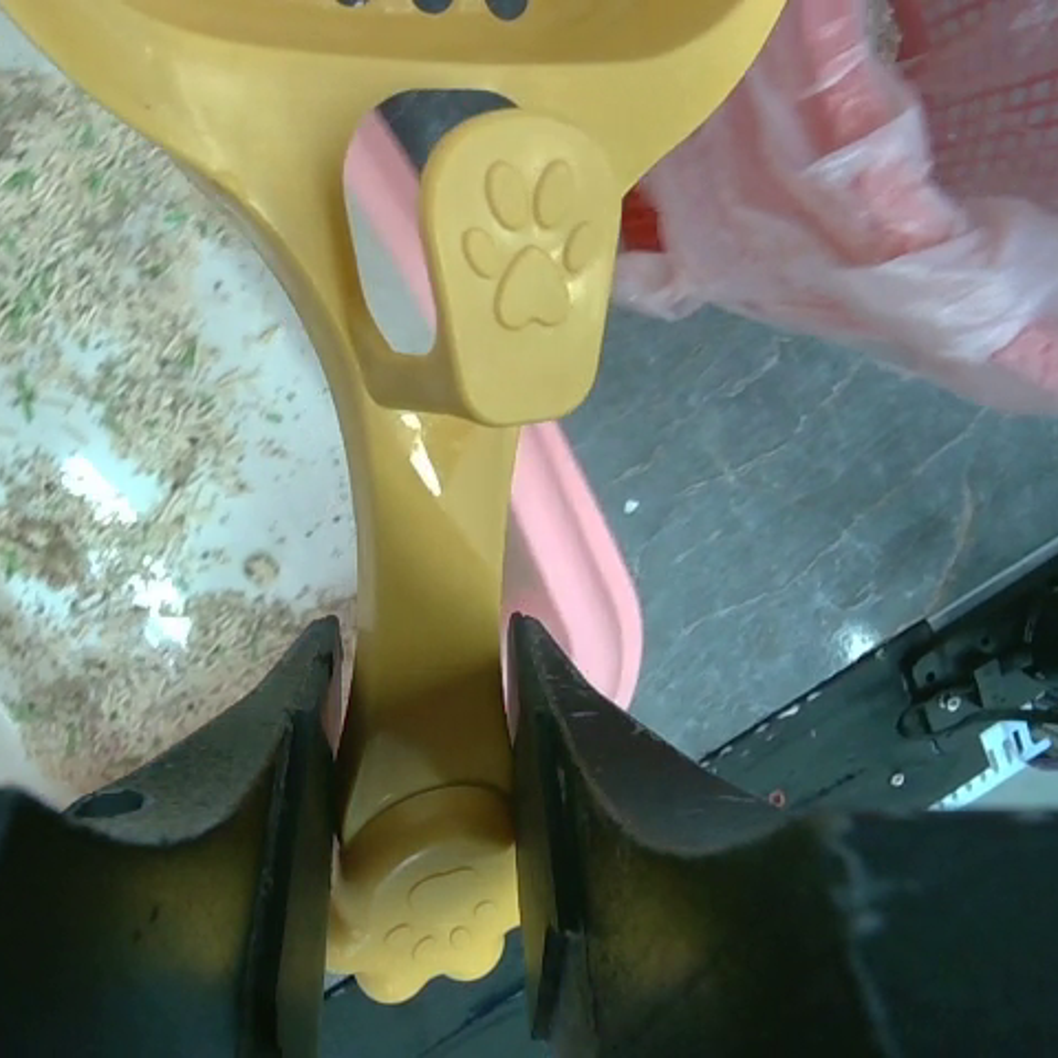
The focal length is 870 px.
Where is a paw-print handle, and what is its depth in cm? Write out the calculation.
Pixel: (519, 186)
Edges: (468, 418), (529, 113)
Span in pixels = √((529 - 468)² + (418 - 113)²) = 311 px
Physical span ≈ 3.1 cm
Depth = focal length × physical span / span in pixels = 870 × 3.1 / 311 = 8.7 cm
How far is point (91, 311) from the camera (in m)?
0.352
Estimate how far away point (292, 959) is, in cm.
9.5
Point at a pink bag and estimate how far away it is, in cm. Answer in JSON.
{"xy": [924, 210], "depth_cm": 19.3}
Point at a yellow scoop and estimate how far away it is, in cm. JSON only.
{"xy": [254, 89], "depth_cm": 8.6}
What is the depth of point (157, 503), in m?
0.375
